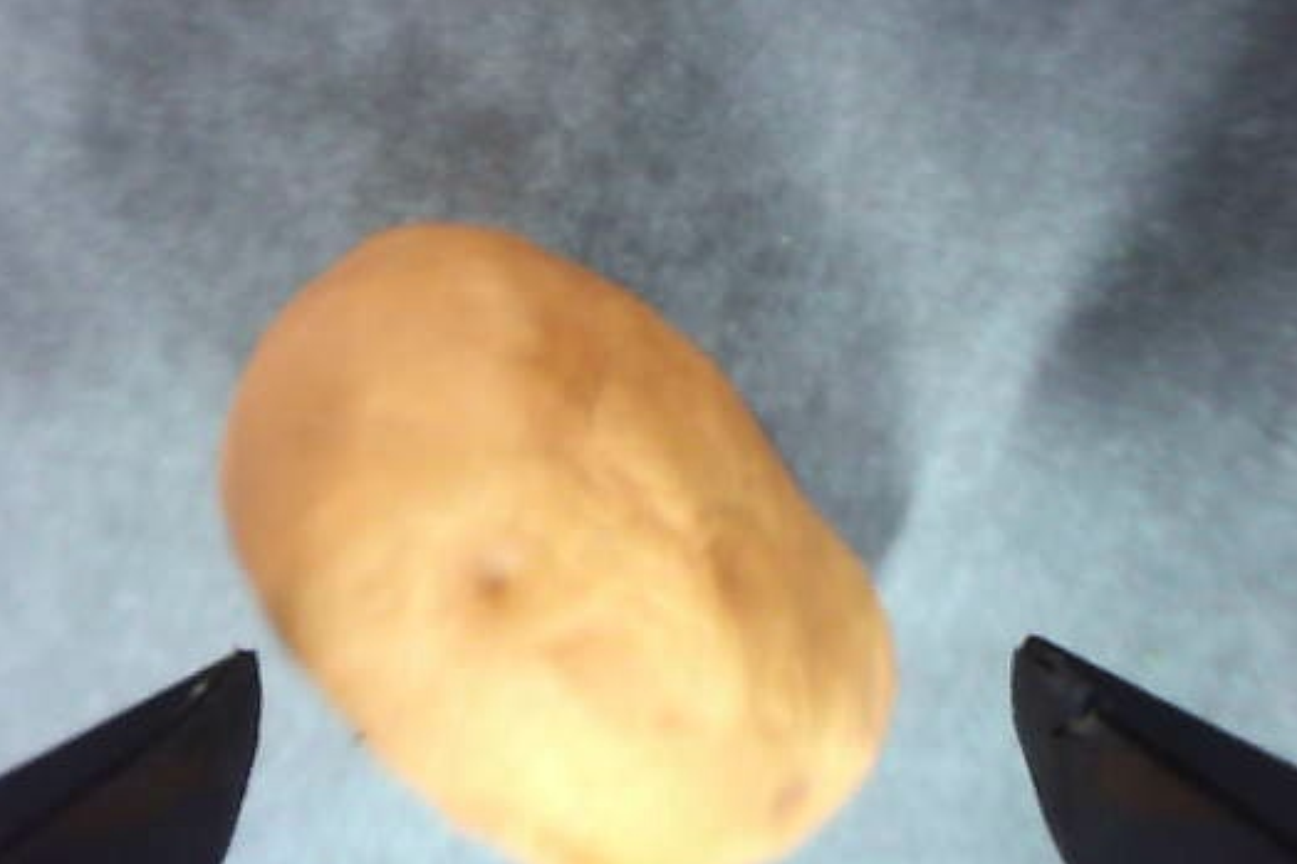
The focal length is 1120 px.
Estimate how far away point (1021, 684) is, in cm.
13.3
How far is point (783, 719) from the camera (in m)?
0.125
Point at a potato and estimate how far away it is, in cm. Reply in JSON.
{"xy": [550, 560], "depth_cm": 11.3}
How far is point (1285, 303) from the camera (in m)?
0.162
